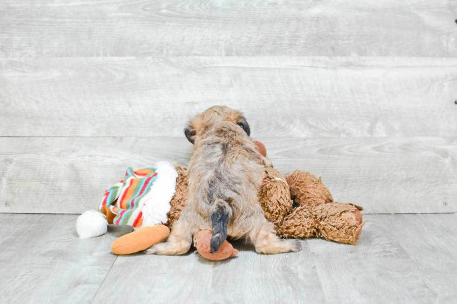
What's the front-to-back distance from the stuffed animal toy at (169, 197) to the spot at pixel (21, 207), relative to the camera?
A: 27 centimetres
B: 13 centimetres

B

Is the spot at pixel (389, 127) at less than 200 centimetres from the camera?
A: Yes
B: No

A

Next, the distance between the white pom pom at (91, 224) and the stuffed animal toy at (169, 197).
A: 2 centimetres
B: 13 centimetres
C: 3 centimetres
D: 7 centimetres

B

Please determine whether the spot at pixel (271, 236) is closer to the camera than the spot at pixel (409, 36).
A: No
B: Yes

B

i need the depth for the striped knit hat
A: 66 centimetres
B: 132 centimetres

A

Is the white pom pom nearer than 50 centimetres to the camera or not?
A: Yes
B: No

B

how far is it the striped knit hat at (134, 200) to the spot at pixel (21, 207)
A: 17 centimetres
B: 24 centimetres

B

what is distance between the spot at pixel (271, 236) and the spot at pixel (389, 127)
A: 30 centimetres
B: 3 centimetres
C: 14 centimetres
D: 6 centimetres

A

